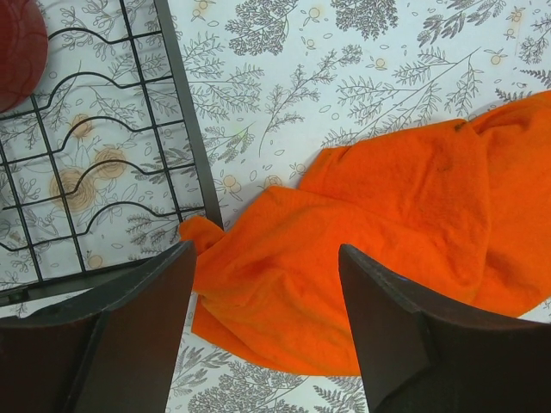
foreground pick, the point at 170,294 vs the point at 504,70: point at 170,294
Distance (the point at 170,294, the point at 206,397) (inches): 10
estimated depth of the point at 498,174 (inches): 11
